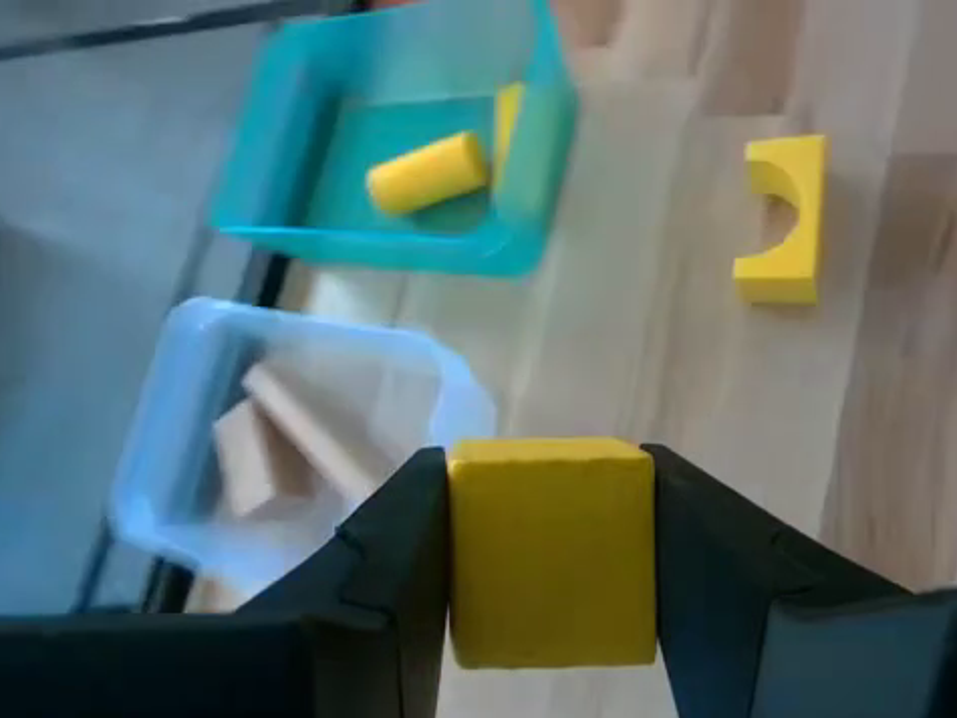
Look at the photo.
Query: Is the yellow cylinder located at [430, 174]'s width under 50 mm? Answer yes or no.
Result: yes
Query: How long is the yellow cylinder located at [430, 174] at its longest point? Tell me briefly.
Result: Around 64 mm long.
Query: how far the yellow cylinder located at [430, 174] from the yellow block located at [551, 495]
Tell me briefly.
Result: Best guess: 286 mm.
